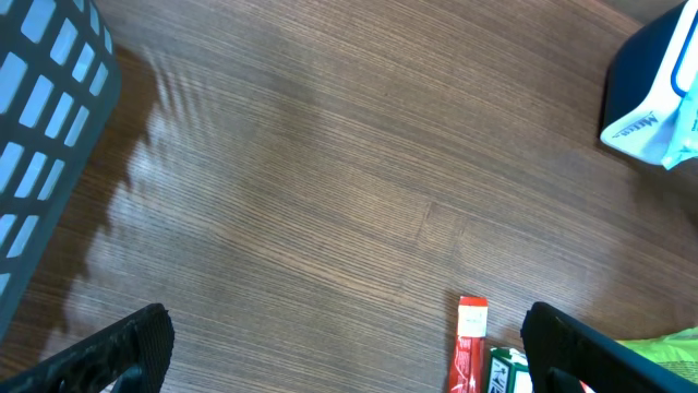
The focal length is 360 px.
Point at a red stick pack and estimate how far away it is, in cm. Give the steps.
Pixel: (469, 354)
Edges: (456, 344), (483, 346)
Size in the image = sqrt((483 - 456)**2 + (346 - 344)**2) = 27 px
Actual size ~ 2.4 cm
Distance from the camera = focal length * actual size / size in the image = 360 * 2.4 / 27 = 32.0 cm
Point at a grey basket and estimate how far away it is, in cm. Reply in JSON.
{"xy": [59, 69], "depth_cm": 18.9}
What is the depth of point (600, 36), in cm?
37.7
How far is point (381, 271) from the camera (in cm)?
30.2
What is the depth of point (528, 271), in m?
0.326
